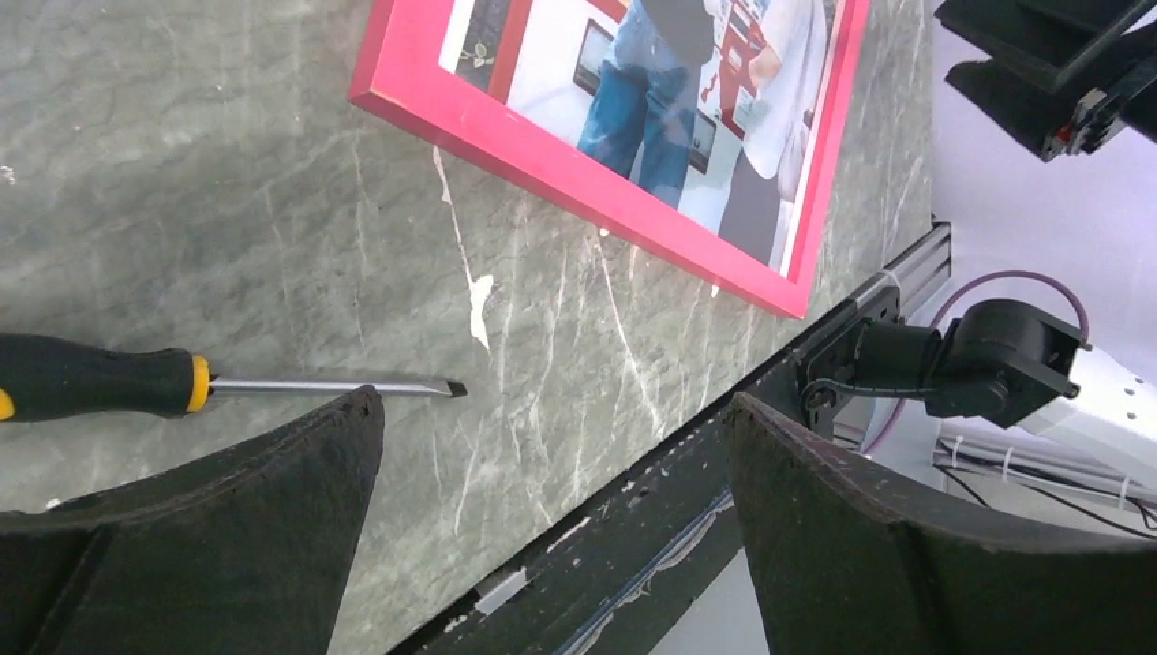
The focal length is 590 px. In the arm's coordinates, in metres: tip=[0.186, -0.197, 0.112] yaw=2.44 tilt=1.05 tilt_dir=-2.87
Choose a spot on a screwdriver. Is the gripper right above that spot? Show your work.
Screwdriver: at (66, 378)
Where the gripper would land: (370, 357)
Error right in the image ≈ -0.089 m
Error up in the image ≈ 0.005 m (as if seen from straight overhead; perspective puts the point's pixel below the landing spot)
Image right, in the arm's axes = (cos(yaw), sin(yaw)) = (cos(2.44), sin(2.44)) = (-0.764, 0.645)
Image up, in the arm's axes = (-sin(yaw), cos(yaw)) = (-0.645, -0.764)
Move = error right * image right + error up * image up = -0.089 * (-0.764, 0.645) + 0.005 * (-0.645, -0.764) = (0.065, -0.061) m
Goal = tip + move = (0.186, -0.197) + (0.065, -0.061) = (0.251, -0.258) m
Distance to move = sqrt(0.065^2 + (-0.061)^2) = 0.089 m
Lined up (within 0.02 m)? 0.089 >= 0.02, so no
